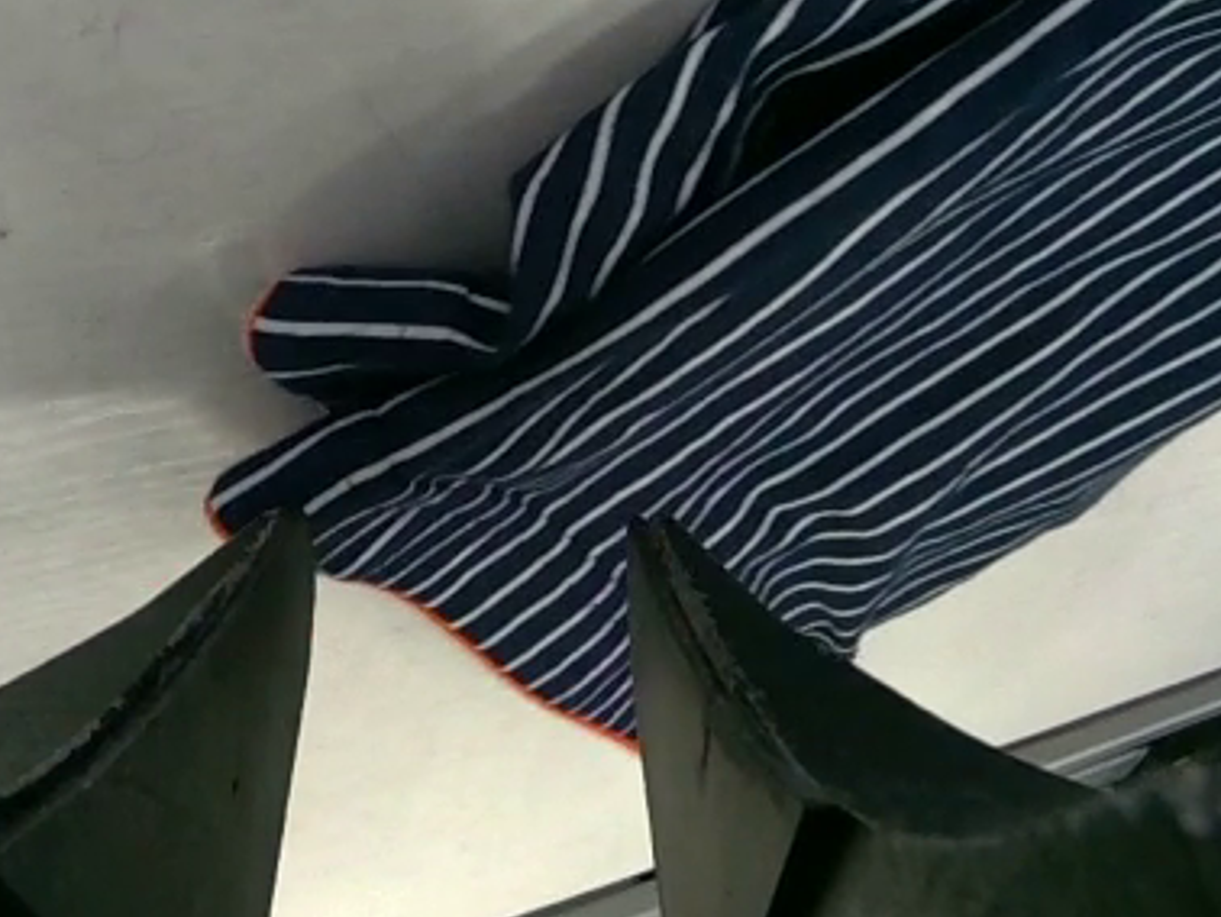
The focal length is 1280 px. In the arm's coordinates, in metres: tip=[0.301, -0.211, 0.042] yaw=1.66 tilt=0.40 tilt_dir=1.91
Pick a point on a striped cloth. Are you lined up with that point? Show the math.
Striped cloth: at (1128, 101)
Where the gripper would land: (427, 434)
Error right in the image ≈ 0.105 m
Error up in the image ≈ 0.021 m
Image right, in the arm's axes = (cos(yaw), sin(yaw)) = (cos(1.66), sin(1.66)) = (-0.089, 0.996)
Image up, in the arm's axes = (-sin(yaw), cos(yaw)) = (-0.996, -0.089)
Move = error right × image right + error up × image up = 0.105 × (-0.089, 0.996) + 0.021 × (-0.996, -0.089) = (-0.030, 0.103) m
Goal = tip + move = (0.301, -0.211) + (-0.030, 0.103) = (0.271, -0.108) m
Distance to move = √((-0.030)² + 0.103²) = 0.107 m
Lined up (within 0.02 m)? 0.107 ≥ 0.02, so no
